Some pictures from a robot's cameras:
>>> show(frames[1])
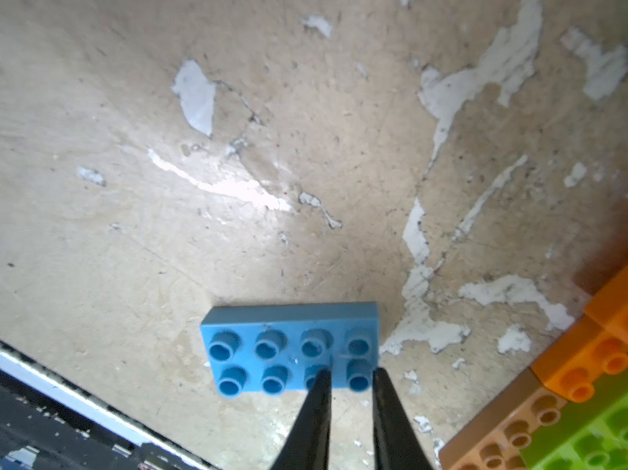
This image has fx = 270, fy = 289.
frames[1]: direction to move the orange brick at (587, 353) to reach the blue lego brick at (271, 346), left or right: left
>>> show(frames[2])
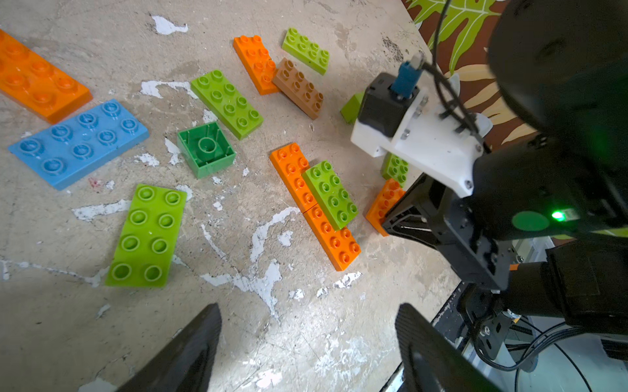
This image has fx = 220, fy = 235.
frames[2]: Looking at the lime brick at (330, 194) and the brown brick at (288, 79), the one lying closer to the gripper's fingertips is the lime brick.
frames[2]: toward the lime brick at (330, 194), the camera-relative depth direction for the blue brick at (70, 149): farther
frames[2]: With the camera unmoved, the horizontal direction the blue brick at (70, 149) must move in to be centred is right.
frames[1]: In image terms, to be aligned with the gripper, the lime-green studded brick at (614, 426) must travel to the left.
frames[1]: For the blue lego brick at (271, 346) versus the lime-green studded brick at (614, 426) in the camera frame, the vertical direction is up.
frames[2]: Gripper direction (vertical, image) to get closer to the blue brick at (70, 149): up.
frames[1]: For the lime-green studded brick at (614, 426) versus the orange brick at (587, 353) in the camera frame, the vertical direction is down.
